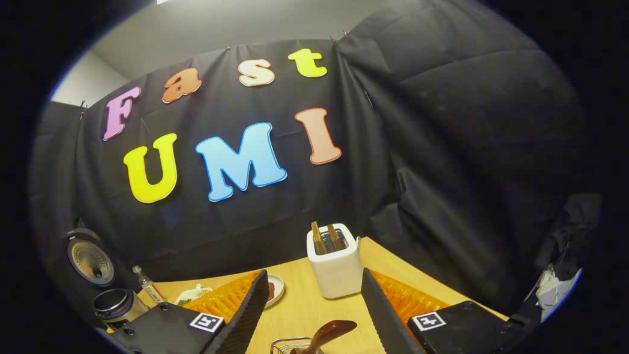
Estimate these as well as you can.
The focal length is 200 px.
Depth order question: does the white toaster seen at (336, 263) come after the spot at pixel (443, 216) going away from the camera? No.
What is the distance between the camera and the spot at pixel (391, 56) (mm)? 750
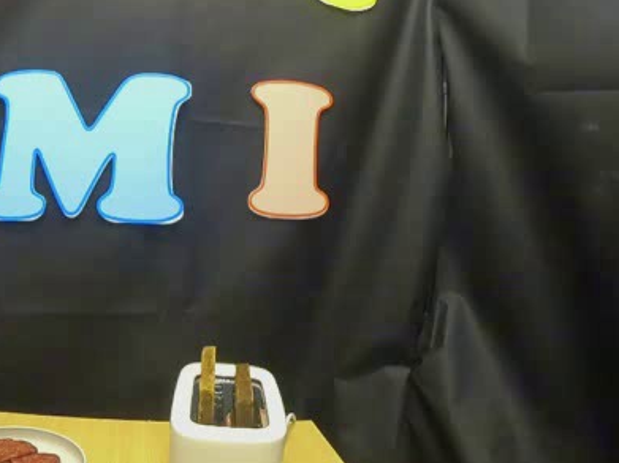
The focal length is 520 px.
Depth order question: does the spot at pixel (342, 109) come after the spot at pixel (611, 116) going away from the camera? Yes.
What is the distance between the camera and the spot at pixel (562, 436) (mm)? 743
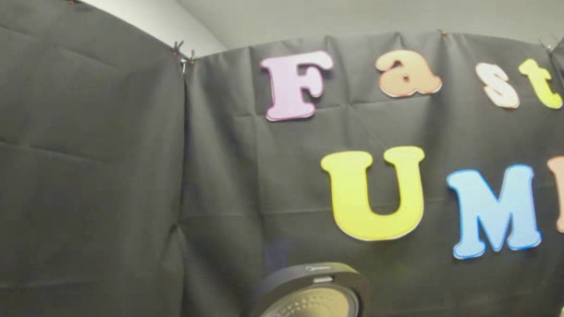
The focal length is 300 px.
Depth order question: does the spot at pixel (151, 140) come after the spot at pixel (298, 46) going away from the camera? No.
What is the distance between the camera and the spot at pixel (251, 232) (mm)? 979
